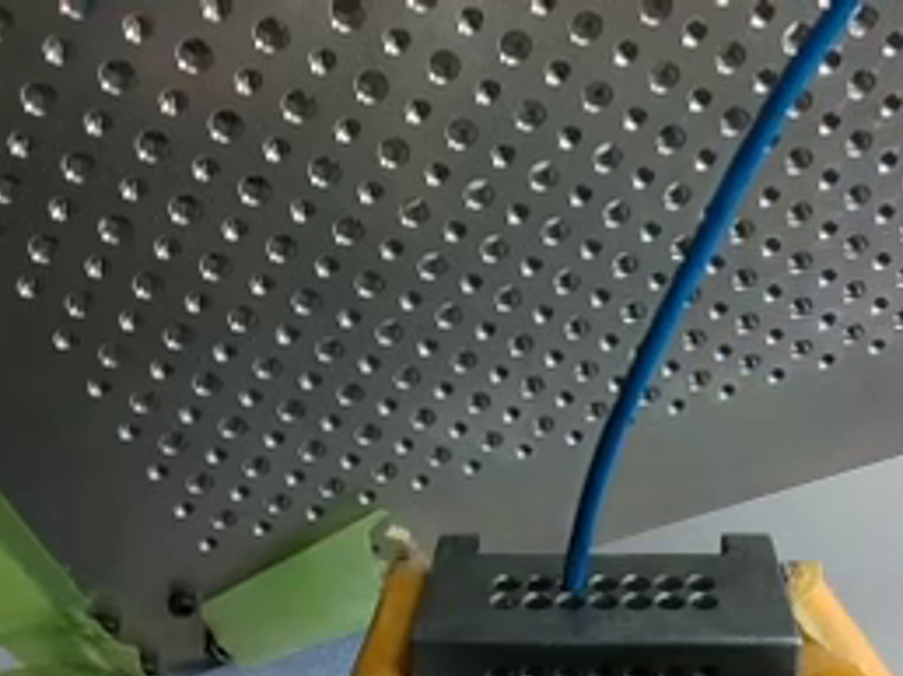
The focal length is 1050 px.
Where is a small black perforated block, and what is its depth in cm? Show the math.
Pixel: (677, 632)
Endpoints: (418, 623), (792, 623)
Size in the image = 792 - 418 = 374 px
Actual size ≈ 4.0 cm
Distance from the camera = focal length * actual size / size in the image = 1050 * 4.0 / 374 = 11.2 cm
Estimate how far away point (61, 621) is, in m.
0.401
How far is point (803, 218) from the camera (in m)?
0.352
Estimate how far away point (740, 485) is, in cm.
43.9
